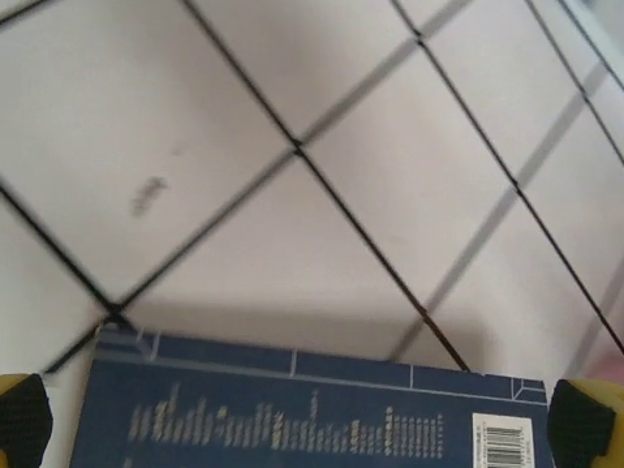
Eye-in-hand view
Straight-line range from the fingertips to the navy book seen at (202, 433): 8.7 centimetres.
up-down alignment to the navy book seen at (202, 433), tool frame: Down by 6.5 centimetres.
